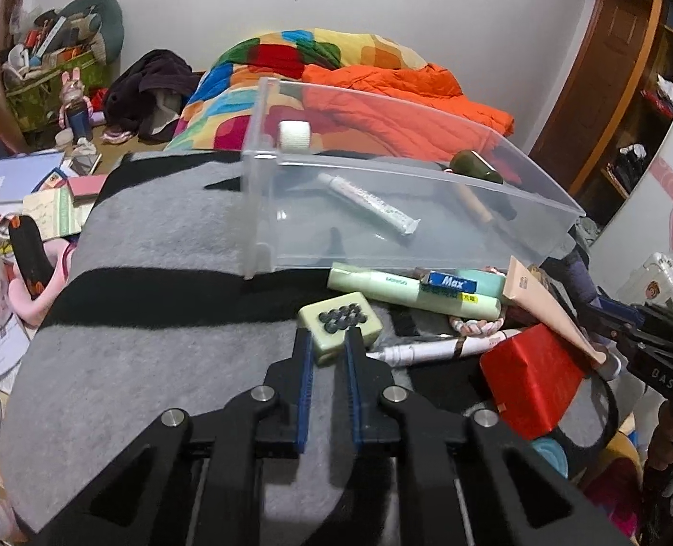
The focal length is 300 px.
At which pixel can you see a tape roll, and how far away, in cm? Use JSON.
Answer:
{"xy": [295, 135], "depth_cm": 22.3}

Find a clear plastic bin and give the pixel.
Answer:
(546, 203)

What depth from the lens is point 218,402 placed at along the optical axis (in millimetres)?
112

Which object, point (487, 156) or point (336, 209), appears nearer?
point (336, 209)

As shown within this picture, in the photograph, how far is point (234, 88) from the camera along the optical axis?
58.2 cm

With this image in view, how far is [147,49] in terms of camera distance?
1.044 m

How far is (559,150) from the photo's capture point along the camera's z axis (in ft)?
5.437

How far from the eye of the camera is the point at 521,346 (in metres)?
0.124

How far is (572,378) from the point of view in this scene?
0.436ft

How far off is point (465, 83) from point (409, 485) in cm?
220.7

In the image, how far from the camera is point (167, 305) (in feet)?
0.443

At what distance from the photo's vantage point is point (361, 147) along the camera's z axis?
27.9cm

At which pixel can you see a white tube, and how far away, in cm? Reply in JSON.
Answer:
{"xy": [369, 203], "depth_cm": 14.2}

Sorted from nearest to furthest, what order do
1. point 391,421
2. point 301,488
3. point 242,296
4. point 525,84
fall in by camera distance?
point 391,421, point 301,488, point 242,296, point 525,84

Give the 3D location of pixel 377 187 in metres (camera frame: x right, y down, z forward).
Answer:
(0.019, -0.040, 0.135)

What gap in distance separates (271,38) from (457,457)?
0.969 meters

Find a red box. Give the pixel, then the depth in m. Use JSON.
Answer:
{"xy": [534, 380], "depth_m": 0.114}

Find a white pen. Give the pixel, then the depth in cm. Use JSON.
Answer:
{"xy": [441, 349], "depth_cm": 14.4}

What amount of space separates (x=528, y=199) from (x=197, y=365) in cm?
20.9

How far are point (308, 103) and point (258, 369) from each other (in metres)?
0.224

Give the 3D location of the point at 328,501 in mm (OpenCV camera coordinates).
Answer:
(-3, 93, 93)

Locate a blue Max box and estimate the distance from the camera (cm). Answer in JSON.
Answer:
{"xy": [453, 283], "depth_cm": 14.1}

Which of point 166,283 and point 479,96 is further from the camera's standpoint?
point 479,96
